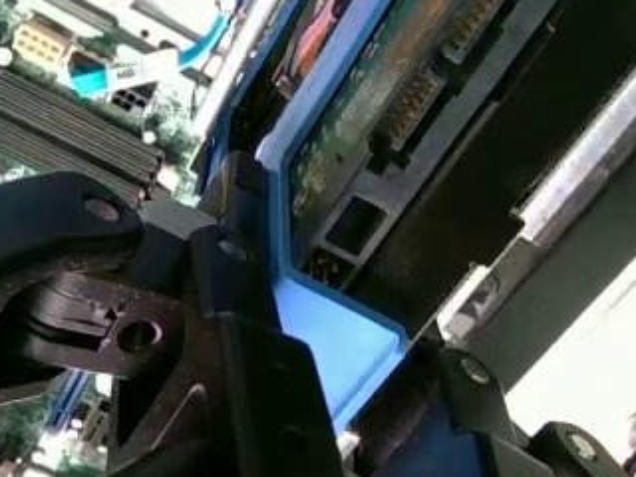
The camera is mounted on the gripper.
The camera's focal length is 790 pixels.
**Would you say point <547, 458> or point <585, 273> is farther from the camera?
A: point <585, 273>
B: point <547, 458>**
A

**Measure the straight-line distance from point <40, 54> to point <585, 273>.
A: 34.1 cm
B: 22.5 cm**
B

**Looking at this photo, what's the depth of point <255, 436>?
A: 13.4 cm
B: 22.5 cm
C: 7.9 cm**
C

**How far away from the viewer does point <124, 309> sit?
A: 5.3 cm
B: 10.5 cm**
B

